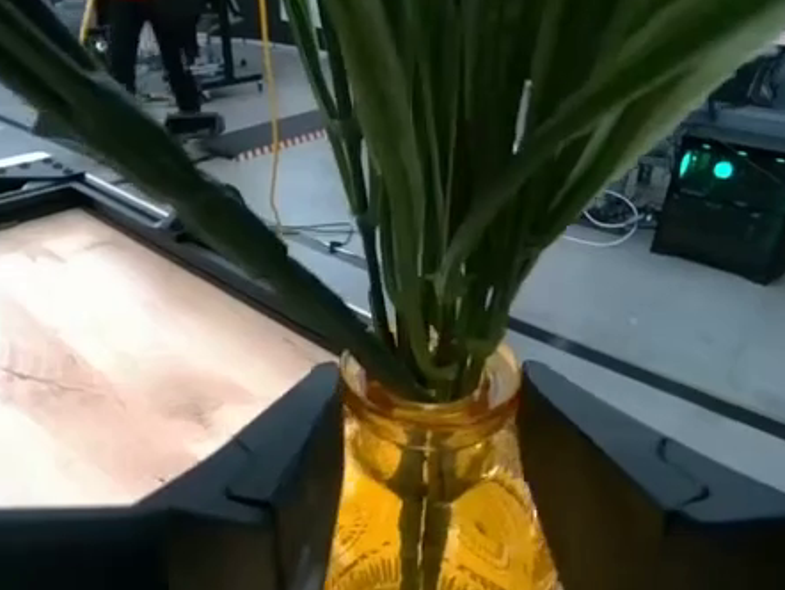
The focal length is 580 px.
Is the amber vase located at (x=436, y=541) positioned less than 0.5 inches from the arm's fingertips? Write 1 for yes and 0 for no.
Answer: 0
